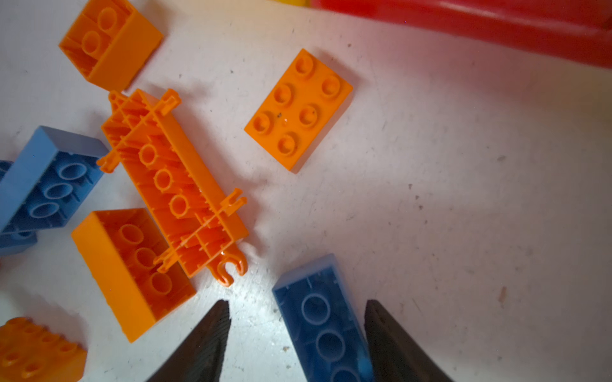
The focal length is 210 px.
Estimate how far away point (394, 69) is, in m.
0.11
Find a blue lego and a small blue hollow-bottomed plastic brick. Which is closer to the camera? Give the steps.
Blue lego: at (54, 174), depth ≈ 13.1 cm
Small blue hollow-bottomed plastic brick: at (309, 291), depth ≈ 10.3 cm
Comparison: 10.3 < 13.1
Closer to the camera: small blue hollow-bottomed plastic brick
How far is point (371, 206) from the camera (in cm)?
11.5
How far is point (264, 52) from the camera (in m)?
0.13
